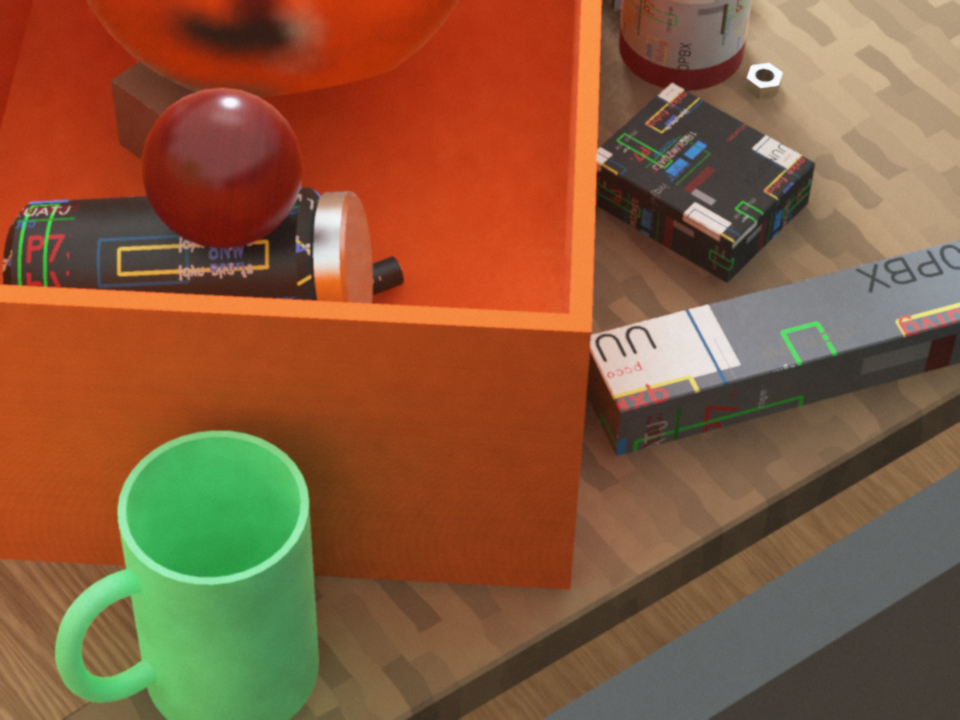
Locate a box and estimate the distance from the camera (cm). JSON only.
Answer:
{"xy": [701, 181], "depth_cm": 113.7}

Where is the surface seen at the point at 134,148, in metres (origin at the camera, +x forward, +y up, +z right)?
(1.174, 0.104, -0.170)

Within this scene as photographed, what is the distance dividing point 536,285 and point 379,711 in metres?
0.24

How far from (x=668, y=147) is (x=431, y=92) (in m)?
0.13

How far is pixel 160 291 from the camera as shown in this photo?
1020 mm

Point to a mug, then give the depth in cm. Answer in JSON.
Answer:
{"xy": [204, 622], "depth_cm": 90.4}

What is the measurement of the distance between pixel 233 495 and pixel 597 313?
0.781 feet

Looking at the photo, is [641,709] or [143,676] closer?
[641,709]

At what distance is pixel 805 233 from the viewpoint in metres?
1.16

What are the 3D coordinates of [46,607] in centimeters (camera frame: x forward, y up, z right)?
(101.1, -10.5, -18.4)

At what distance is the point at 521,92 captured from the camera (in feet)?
3.97

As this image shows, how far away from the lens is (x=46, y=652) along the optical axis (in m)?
1.00

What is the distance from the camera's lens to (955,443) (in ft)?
7.00

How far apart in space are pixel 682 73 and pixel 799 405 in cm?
21.1

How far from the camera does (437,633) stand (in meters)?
1.01

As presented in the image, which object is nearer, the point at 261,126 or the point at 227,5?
the point at 261,126

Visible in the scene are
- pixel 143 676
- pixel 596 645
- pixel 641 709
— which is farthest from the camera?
pixel 596 645

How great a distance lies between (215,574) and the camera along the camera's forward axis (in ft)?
3.28

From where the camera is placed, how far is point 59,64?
3.998ft
